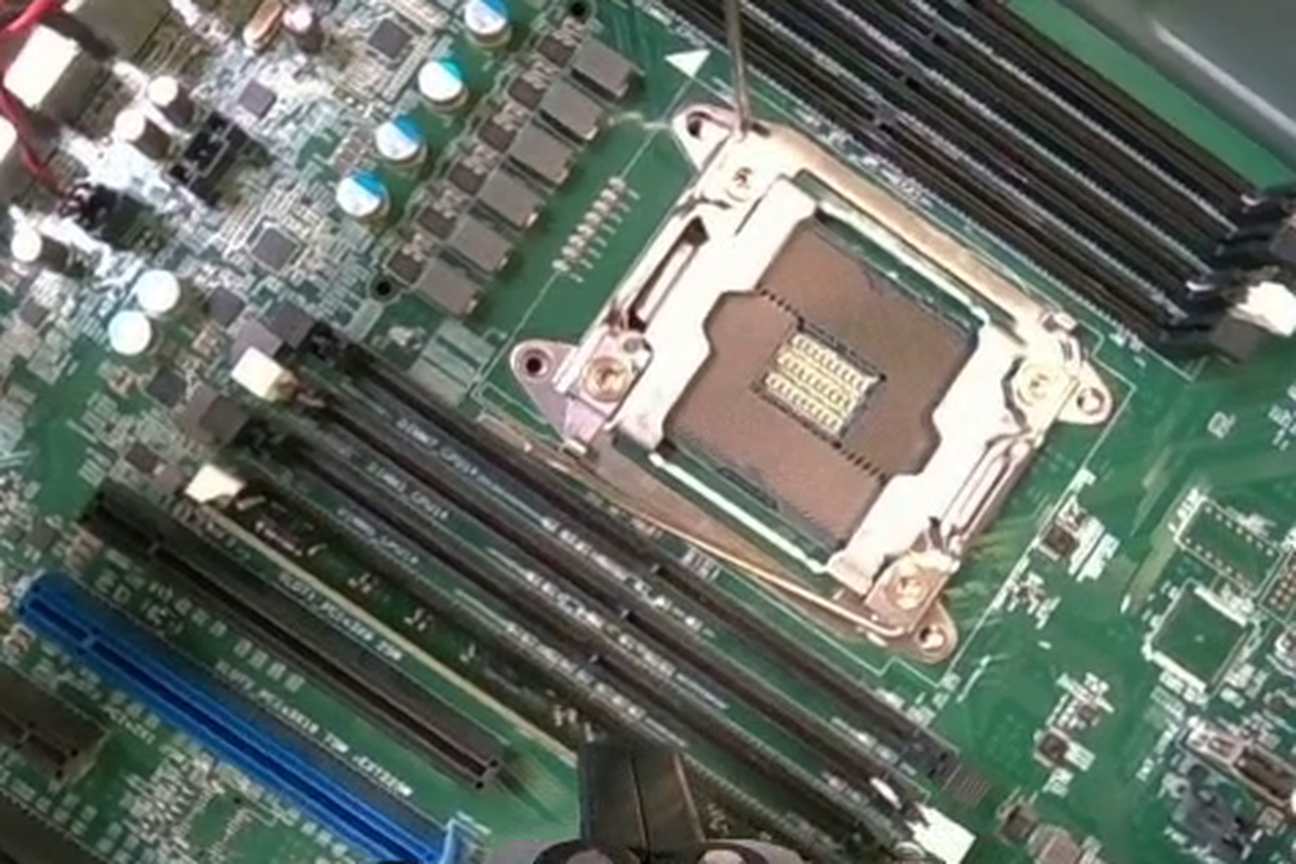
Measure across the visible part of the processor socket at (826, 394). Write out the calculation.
Real size ≈ 8.4 cm
Edge pixels: (632, 266), (996, 507)
Apparent size = √((996 - 632)² + (507 - 266)²) = 437 px
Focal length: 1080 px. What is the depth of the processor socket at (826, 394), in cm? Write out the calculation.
Distance from the camera = focal length × real size / apparent size = 1080 × 8.4 / 437 = 20.8 cm
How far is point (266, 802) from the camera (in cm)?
20.6
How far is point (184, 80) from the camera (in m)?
0.209
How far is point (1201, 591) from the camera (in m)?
0.213
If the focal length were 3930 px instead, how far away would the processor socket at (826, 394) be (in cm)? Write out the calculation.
Distance from the camera = focal length × real size / apparent size = 3930 × 8.4 / 437 = 75.5 cm
